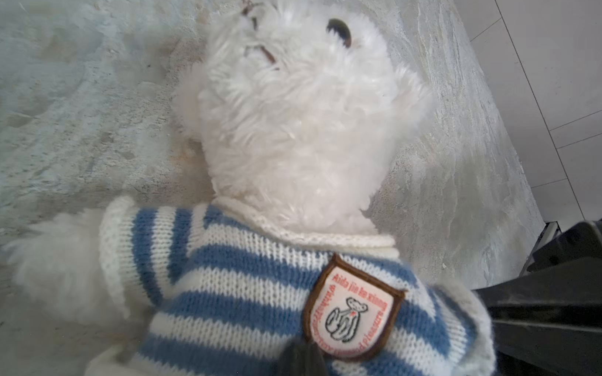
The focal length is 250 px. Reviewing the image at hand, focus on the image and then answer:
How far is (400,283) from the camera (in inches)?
3.57

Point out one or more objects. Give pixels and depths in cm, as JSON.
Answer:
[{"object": "badge", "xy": [353, 312], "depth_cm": 8.5}]

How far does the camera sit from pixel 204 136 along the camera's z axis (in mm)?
112

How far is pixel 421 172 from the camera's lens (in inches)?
12.04

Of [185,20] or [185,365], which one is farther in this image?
[185,20]

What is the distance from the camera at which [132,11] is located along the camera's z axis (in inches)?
6.83

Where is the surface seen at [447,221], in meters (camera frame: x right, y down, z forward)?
(0.183, 0.041, 0.306)

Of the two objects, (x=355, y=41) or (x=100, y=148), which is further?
(x=100, y=148)

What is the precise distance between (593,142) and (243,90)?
68.6 centimetres

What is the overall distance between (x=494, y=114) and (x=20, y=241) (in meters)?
0.66

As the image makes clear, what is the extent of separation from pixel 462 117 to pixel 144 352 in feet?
1.60

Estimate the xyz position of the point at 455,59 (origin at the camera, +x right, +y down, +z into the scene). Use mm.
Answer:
(277, -212, 466)

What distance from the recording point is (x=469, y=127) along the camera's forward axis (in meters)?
0.42

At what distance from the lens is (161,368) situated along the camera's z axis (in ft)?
0.26

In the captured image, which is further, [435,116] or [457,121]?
[457,121]

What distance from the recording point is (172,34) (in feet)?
0.60

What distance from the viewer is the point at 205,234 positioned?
3.73 inches
